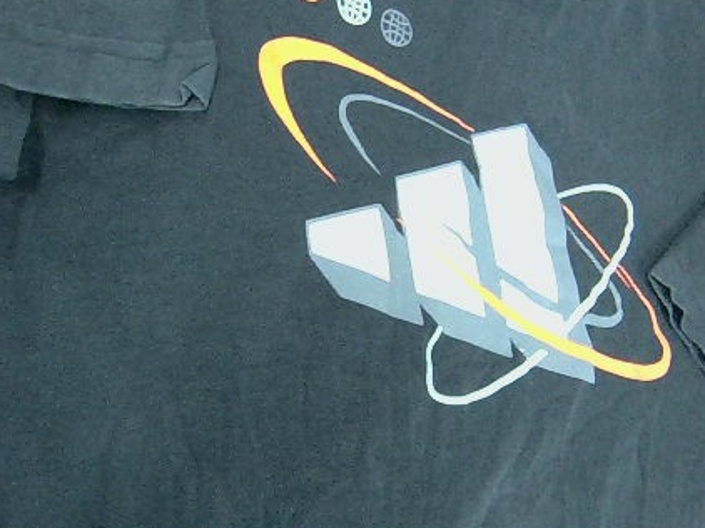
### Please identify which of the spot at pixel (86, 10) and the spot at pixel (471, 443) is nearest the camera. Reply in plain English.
The spot at pixel (86, 10) is closer to the camera.

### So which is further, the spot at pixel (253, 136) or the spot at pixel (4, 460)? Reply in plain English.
Probably the spot at pixel (253, 136).

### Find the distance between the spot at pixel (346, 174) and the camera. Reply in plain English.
31.9 centimeters from the camera.

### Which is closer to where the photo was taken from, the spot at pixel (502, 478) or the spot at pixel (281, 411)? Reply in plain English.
The spot at pixel (281, 411) is the nearer one.

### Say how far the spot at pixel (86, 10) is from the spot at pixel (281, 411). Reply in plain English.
My estimate is 15.3 centimeters.

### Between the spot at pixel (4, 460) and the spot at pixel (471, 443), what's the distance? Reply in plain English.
My estimate is 18.5 centimeters.

